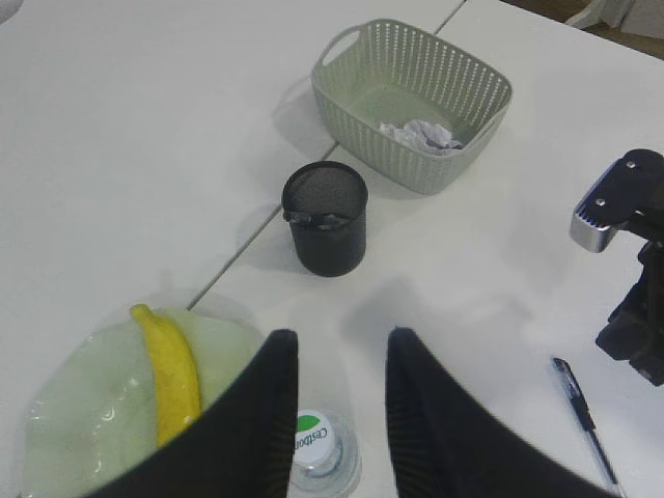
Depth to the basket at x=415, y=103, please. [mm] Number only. 678
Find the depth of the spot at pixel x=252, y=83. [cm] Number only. 71.8
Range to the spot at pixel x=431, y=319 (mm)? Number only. 532
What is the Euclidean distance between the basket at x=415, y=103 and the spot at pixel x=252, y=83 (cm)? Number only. 22.9
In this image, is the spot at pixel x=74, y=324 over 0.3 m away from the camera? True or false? true
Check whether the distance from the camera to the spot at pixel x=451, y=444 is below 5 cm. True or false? false
